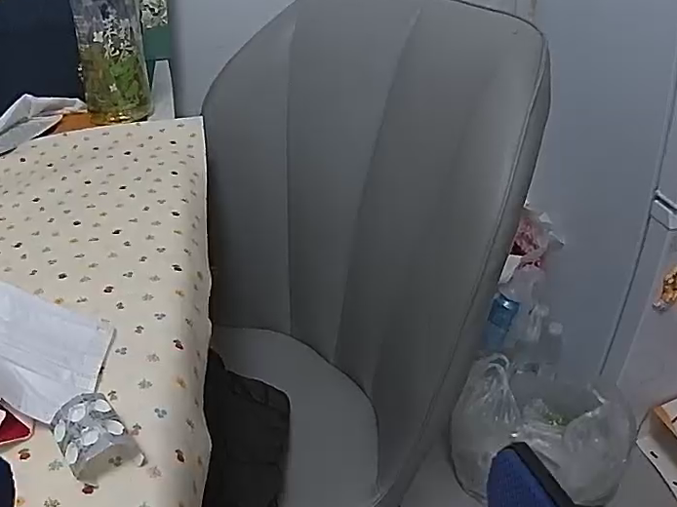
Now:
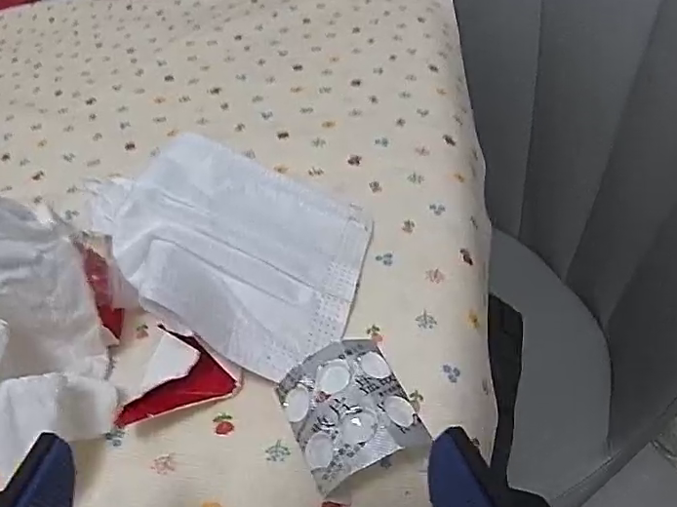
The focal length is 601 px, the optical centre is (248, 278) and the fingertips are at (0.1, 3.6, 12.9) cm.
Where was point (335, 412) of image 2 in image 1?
[78, 431]
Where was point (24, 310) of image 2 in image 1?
out of view
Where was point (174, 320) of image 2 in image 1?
out of view
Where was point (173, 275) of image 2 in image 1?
out of view
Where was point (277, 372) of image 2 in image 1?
[49, 418]
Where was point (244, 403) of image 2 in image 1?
[35, 441]
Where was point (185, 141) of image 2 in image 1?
out of view
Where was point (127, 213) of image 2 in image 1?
out of view
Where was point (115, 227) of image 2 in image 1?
out of view
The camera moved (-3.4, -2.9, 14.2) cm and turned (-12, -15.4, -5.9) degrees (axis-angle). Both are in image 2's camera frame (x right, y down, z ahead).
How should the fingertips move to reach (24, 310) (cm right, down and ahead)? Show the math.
Same point in image 1: out of view, so can't triangulate
Depth by eye ≈ 18.8 cm
Right of the camera ≈ -7.4 cm
Down from the camera ≈ 1.1 cm
Offset = (right, down, depth) - fingertips = (-7.4, 1.1, 18.8) - (0.1, 3.6, 12.9) = (-7.5, -2.5, 5.9) cm
Is that point where the fingertips would close? no
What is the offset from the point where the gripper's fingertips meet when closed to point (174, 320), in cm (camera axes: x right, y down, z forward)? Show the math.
Same point in image 1: out of view, so can't triangulate
Depth by eye ≈ 19.5 cm
Right of the camera = (x - centre x) * depth / focal length = (174 - 248) * 19.5 / 601 = -2.4 cm
Down from the camera = (y - centre y) * depth / focal length = (320 - 278) * 19.5 / 601 = 1.4 cm
Offset = (right, down, depth) - fingertips = (-2.4, 1.4, 19.5) - (0.1, 3.6, 12.9) = (-2.5, -2.2, 6.6) cm
Is that point where the fingertips would close? no
